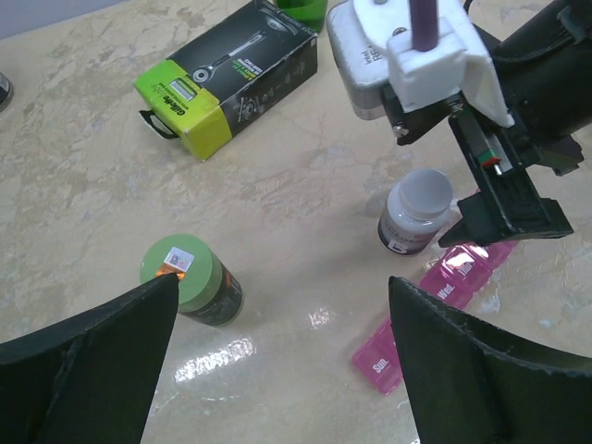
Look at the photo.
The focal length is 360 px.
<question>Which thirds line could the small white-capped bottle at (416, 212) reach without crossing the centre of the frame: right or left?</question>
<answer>right</answer>
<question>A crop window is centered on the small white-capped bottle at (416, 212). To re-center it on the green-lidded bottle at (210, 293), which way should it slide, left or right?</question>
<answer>left</answer>
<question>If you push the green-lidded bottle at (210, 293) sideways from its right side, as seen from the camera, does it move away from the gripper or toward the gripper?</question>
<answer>away from the gripper</answer>
